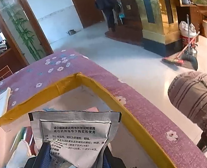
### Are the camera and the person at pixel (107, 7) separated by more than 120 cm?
Yes

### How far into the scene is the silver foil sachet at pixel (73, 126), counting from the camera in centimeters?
10.7 cm

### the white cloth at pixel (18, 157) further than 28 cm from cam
No

